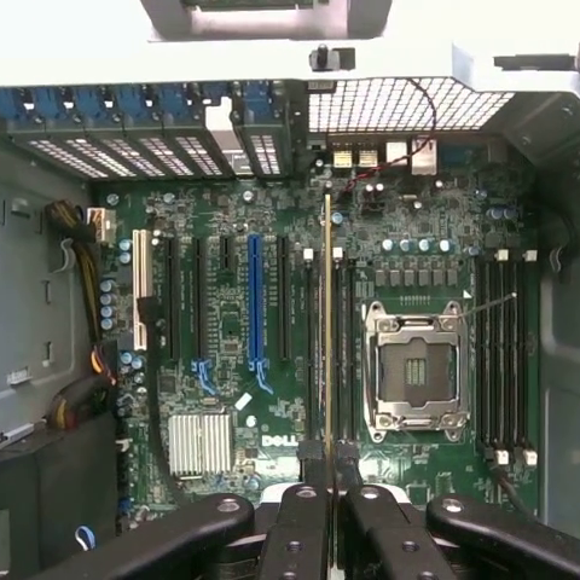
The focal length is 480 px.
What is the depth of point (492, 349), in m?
0.346
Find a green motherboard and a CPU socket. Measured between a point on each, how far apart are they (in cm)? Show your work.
Green motherboard: pixel (228, 253), depth ≈ 34.0 cm
CPU socket: pixel (415, 353), depth ≈ 34.6 cm
Difference across the image ≈ 15.3 cm
Depth difference = 34.6 - 34.0 = 0.6 cm
Distance = √(difference across the image² + depth difference²) = √(15.3² + 0.6²) = 15.3 cm
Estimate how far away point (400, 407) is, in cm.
34.5
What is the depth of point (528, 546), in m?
0.087
